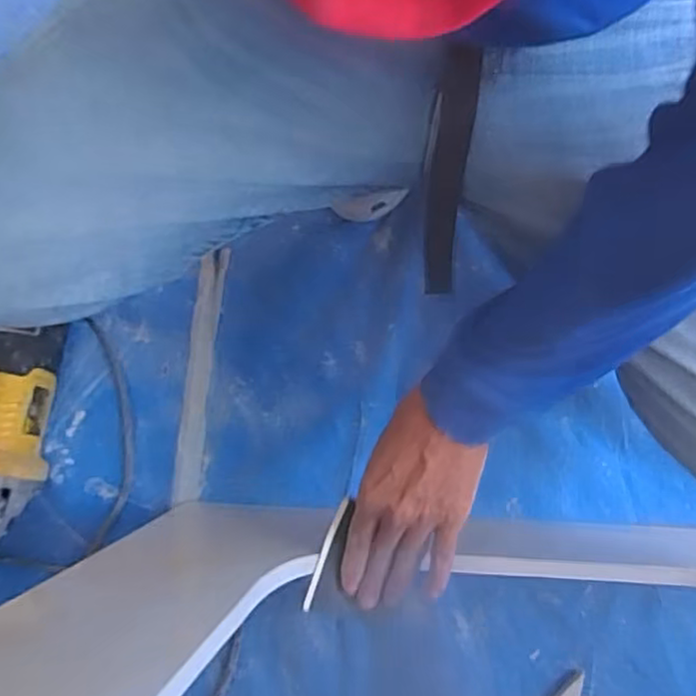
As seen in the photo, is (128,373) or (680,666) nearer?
(680,666)

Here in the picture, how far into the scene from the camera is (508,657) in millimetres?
595

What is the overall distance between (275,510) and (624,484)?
0.349 m

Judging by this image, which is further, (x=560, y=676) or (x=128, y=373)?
(x=128, y=373)

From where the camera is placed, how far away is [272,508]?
0.667 m

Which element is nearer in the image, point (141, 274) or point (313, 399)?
point (141, 274)

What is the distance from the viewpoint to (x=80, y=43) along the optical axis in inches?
18.58

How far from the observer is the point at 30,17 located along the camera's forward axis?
0.872 m

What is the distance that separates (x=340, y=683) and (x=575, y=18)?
1.851ft

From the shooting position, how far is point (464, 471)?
0.455 m

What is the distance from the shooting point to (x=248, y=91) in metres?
0.462

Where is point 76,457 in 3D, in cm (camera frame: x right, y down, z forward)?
(-26.5, 11.3, 70.5)

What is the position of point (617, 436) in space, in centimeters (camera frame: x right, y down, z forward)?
(26.9, 8.9, 61.6)

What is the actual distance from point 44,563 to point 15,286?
31.6 cm

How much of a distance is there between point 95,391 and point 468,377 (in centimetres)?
45.0

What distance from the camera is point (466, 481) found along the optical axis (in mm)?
457

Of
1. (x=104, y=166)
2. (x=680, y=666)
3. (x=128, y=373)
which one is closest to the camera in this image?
(x=104, y=166)

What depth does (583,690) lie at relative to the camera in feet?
1.879

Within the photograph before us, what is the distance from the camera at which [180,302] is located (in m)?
0.723

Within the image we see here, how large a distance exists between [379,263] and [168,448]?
0.284 metres

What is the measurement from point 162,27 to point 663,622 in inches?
25.13

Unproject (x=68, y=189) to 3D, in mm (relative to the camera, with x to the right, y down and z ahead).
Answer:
(-174, -100, 462)

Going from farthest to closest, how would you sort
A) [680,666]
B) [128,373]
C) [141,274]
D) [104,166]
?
[128,373] > [680,666] > [141,274] > [104,166]
